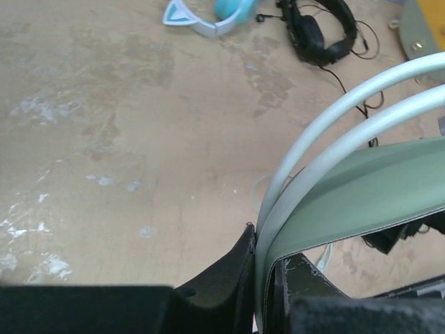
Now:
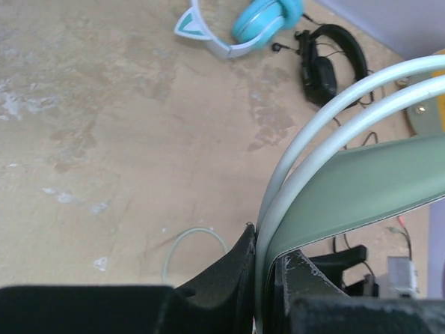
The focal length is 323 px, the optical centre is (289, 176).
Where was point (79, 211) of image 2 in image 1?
[118, 191]
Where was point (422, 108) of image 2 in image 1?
[419, 45]
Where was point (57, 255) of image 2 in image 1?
[109, 229]
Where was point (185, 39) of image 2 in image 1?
[174, 27]
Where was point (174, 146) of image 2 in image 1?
[186, 124]
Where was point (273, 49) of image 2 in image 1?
[258, 20]
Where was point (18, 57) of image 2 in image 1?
[43, 72]
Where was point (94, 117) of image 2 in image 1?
[113, 110]
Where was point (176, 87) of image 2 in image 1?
[177, 72]
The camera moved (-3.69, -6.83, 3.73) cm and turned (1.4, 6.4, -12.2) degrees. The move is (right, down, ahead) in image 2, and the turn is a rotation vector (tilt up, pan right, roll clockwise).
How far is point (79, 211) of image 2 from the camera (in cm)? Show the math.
Same point in image 1: (118, 191)
Lens distortion: small
With the camera's turn undone = (118, 191) rotated by (-1.4, -6.4, 12.2) degrees = (69, 157)
Shift in y = 157 - 211 = -54 px
Pixels from centre = 157 - 176 = -19 px
Depth = (focal length × move down - pixels from centre × move ahead) / shift = (323 × (-6.83) - (-19) × 3.73) / (-54) = (-2206.09 - (-70.87)) / (-54) = -2135.22 / (-54) = 39.5 cm
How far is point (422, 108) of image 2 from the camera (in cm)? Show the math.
Same point in image 1: (419, 45)
Lens distortion: small
With the camera's turn undone = (419, 45) rotated by (-1.4, -6.4, 12.2) degrees = (400, 84)
Shift in y = 84 - 108 = -24 px
Pixels from centre = 84 - 176 = -92 px
Depth = (focal length × move down - pixels from centre × move ahead) / shift = (323 × (-6.83) - (-92) × 3.73) / (-24) = (-2206.09 - (-343.16)) / (-24) = -1862.93 / (-24) = 77.6 cm
